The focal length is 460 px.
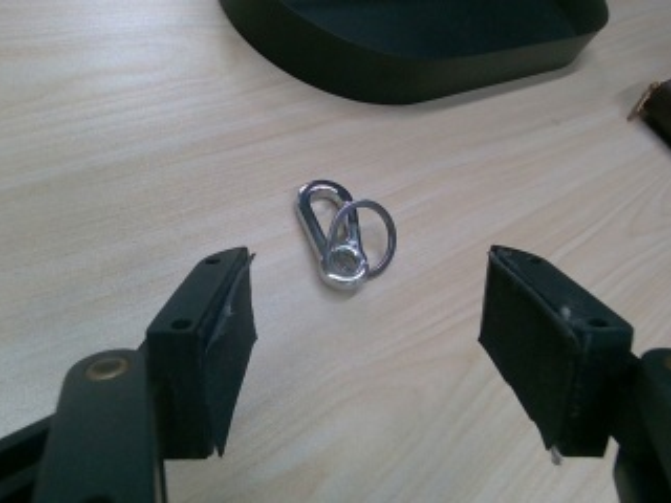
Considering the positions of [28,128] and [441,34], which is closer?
[28,128]

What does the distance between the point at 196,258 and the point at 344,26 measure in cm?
17.5

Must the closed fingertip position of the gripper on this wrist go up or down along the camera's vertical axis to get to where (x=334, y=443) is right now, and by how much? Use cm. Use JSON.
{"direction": "down", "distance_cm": 5.3}

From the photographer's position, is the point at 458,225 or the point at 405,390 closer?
the point at 405,390

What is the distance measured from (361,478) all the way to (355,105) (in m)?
0.168

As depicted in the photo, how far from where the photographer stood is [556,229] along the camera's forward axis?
0.762 feet

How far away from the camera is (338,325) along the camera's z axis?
0.164 metres

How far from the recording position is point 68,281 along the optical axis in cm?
14.0

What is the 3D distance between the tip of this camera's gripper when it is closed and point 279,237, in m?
0.068

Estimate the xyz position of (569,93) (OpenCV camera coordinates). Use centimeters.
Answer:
(15.8, -10.7, 31.1)

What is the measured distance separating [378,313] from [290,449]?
5.9cm

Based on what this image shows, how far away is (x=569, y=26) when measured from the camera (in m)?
0.360

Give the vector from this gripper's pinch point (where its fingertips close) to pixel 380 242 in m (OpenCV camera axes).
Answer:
(0.012, -0.011, 0.077)

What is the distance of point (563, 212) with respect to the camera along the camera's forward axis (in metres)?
0.241

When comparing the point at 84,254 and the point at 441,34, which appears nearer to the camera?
the point at 84,254

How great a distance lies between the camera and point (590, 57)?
352 millimetres

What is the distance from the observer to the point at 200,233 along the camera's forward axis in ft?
0.538

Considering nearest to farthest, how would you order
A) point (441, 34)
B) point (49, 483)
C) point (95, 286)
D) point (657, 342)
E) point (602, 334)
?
point (49, 483)
point (602, 334)
point (95, 286)
point (657, 342)
point (441, 34)

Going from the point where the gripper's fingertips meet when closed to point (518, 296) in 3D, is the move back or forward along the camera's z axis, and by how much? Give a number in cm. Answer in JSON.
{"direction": "back", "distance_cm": 2.7}

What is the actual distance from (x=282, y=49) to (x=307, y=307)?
0.420 feet

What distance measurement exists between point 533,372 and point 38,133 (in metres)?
0.177

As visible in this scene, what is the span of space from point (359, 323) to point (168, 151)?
9.9 cm

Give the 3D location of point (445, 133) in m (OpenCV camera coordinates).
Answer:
(0.058, -0.063, 0.242)

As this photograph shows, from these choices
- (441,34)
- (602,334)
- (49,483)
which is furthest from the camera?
(441,34)

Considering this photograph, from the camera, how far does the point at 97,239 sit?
150 millimetres

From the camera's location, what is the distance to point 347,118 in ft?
0.727

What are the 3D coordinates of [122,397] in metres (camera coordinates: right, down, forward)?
(-0.029, 0.020, 0.061)
